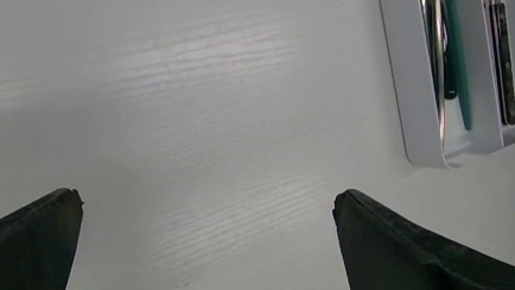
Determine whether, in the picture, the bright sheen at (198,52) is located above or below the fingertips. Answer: Above
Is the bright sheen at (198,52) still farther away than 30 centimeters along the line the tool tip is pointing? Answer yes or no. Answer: No
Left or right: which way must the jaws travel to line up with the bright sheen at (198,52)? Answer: left
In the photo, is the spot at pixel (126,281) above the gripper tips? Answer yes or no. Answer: No
